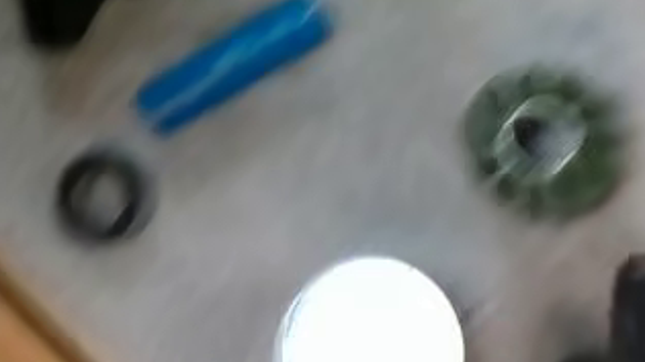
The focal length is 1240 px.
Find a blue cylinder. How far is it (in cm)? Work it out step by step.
Location: (291, 27)
Opposite edges: (141, 116), (323, 8)
Apparent span = sqrt((323 - 141)**2 + (116 - 8)**2) = 212 px
Physical span ~ 6.6 cm
Depth = focal length * physical span / apparent span = 1240 * 6.6 / 212 = 38.6 cm
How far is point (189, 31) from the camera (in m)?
0.405
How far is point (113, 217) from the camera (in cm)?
39.5
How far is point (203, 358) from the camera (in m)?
0.379
